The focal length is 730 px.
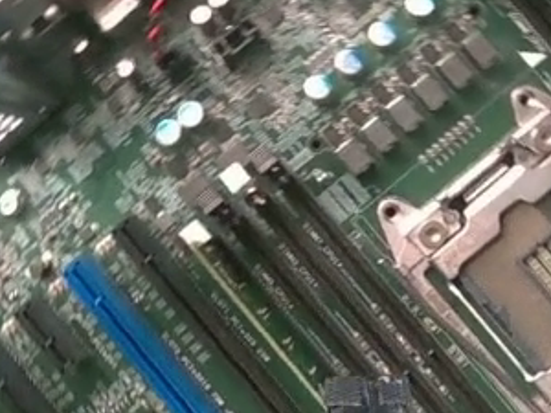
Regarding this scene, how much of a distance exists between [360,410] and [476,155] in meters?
0.114

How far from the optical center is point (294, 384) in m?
0.235

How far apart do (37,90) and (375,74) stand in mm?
106

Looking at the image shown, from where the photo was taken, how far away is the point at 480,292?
22.5 cm

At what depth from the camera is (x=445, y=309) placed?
0.748 ft

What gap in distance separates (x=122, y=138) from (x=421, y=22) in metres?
0.104

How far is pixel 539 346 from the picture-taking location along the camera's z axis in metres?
0.224

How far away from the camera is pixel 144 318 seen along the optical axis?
0.240 metres

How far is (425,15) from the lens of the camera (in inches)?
8.72

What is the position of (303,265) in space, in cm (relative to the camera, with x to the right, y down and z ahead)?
(0.9, 1.8, 23.1)

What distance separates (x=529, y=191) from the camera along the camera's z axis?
220mm

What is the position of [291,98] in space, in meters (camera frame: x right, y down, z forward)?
(0.005, -0.035, 0.233)

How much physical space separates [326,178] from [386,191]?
0.020m

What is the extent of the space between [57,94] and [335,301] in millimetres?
113

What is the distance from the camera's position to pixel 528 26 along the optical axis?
8.82 inches

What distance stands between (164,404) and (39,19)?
4.97 inches

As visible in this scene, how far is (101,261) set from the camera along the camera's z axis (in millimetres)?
241

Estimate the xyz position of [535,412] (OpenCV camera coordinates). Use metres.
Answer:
(0.081, 0.064, 0.223)
